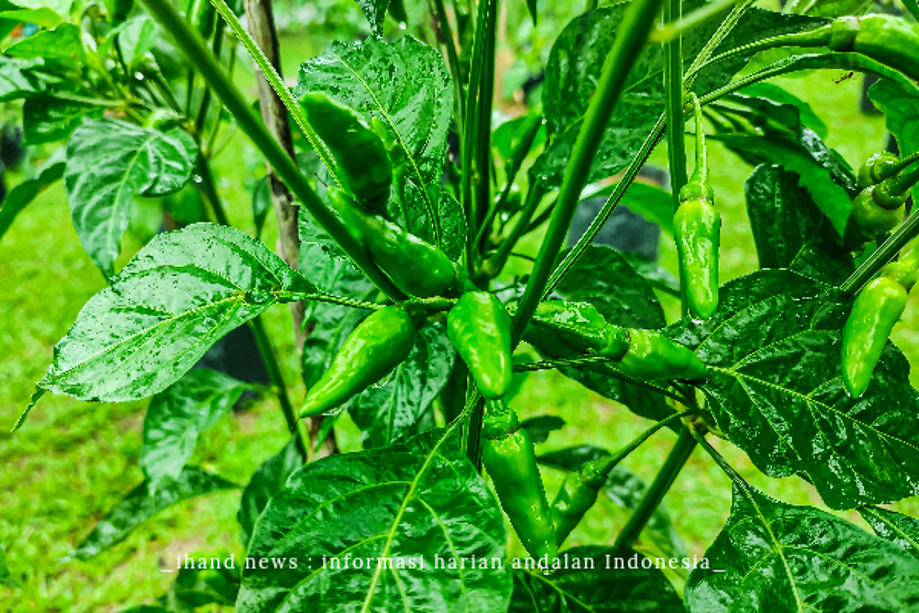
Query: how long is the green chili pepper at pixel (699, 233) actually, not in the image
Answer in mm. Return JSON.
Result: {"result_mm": 59}
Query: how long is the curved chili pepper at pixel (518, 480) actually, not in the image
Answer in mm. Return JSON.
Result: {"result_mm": 47}
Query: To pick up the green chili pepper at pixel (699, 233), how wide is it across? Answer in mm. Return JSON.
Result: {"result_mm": 12}
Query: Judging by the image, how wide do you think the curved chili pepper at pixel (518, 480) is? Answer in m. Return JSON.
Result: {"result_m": 0.013}
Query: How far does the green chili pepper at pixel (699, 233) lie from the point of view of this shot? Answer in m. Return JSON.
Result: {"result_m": 0.225}
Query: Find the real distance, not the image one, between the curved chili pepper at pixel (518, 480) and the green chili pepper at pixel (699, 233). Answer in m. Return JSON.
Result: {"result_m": 0.083}
